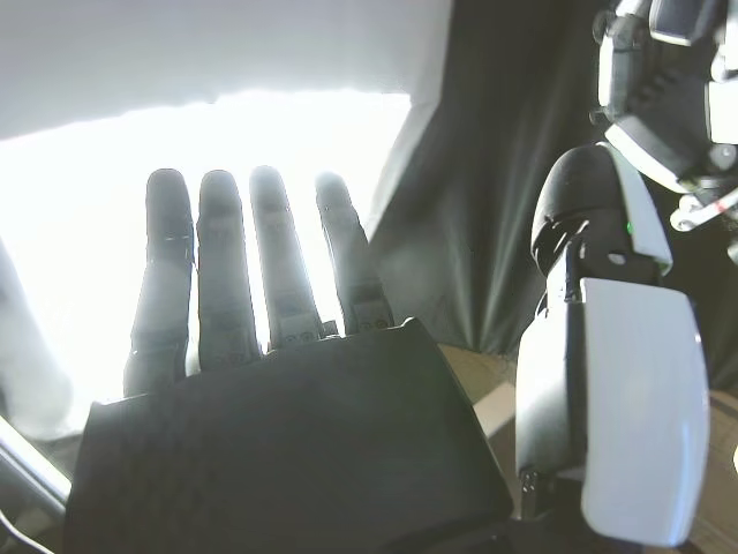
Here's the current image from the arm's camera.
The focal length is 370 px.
From the look of it, pixel 364,53 is 16.9 inches from the camera.
The z-distance from the camera to pixel 218,128 is 15.0 inches.
Relative to the camera, pixel 165,152 sits at a depth of 14.4 inches.
Pixel 60,117 has a depth from the camera of 11.5 inches.
In camera coordinates, pixel 158,54 has a depth of 11.9 inches.
Out of pixel 465,148 and pixel 137,98, closest to the camera is pixel 137,98.
